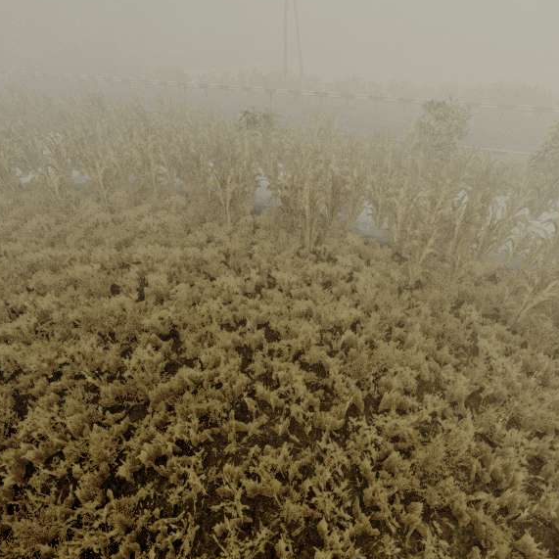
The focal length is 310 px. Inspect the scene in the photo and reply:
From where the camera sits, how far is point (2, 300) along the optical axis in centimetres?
683

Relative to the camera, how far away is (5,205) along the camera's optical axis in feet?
31.3

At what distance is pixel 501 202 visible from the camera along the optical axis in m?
11.3

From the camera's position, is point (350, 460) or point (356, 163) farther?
point (356, 163)

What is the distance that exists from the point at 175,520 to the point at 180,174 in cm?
1033

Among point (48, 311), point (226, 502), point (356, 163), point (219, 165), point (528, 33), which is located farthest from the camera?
point (528, 33)

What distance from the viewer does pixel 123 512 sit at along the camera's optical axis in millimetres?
3812

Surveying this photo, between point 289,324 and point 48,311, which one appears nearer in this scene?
point 289,324

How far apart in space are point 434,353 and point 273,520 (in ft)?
12.3

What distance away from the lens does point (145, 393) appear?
5.02 meters

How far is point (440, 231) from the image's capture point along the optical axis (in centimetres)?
826

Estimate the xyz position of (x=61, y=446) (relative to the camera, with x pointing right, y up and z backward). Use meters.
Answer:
(-3.14, -2.40, -4.67)

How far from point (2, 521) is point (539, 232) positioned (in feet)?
44.4

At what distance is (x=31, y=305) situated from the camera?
656 centimetres

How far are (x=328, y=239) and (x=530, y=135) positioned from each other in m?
15.2

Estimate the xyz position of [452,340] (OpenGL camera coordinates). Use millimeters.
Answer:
(3167, -1097, -5690)

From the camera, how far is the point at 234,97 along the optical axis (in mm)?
25714

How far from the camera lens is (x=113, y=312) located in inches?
247

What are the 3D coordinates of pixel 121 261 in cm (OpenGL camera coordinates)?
(-392, 46, -789)

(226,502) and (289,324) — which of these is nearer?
(226,502)

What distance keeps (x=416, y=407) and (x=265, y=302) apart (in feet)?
10.7

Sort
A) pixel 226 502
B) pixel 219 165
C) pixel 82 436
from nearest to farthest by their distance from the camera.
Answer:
1. pixel 226 502
2. pixel 82 436
3. pixel 219 165
